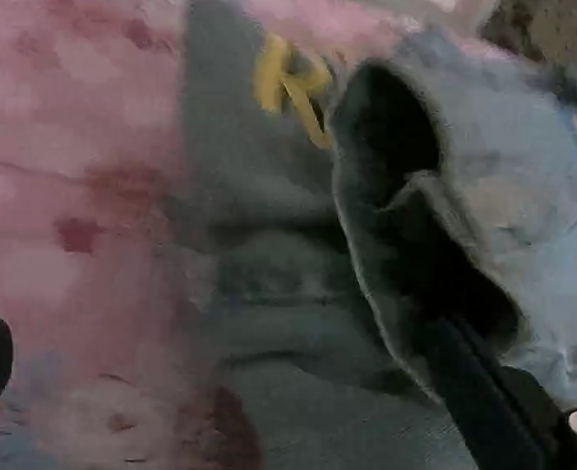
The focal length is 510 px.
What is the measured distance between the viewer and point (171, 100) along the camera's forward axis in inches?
8.95

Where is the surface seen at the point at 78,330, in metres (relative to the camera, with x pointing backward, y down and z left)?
(-0.161, 0.034, 0.071)

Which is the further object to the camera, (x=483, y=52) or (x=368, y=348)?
(x=483, y=52)

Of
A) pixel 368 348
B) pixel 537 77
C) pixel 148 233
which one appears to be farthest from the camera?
pixel 537 77

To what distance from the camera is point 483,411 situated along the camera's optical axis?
8.6 cm

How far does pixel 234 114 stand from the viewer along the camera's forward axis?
0.511 feet

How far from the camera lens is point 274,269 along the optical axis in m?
0.139

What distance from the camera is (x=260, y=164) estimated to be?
15.0cm

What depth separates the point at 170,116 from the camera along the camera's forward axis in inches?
8.75

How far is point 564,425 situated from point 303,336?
76 mm

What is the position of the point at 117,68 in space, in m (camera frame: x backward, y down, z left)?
(-0.226, -0.080, 0.082)

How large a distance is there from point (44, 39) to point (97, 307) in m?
0.145

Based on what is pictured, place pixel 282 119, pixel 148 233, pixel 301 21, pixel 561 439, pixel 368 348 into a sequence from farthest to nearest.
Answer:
pixel 301 21 > pixel 148 233 > pixel 282 119 > pixel 368 348 > pixel 561 439

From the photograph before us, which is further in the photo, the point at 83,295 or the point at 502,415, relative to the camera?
the point at 83,295

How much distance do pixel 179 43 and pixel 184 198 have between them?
10.1 cm

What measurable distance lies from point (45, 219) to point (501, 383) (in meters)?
0.163

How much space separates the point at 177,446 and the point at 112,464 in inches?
0.88

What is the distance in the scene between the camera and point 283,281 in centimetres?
13.8

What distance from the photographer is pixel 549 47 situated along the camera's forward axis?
29.45 inches

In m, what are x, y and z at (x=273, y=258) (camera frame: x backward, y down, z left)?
(-0.140, 0.007, 0.004)

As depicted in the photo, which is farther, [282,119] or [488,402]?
[282,119]

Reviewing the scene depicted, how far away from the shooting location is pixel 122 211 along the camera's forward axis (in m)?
0.191

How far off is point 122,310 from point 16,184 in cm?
6.7
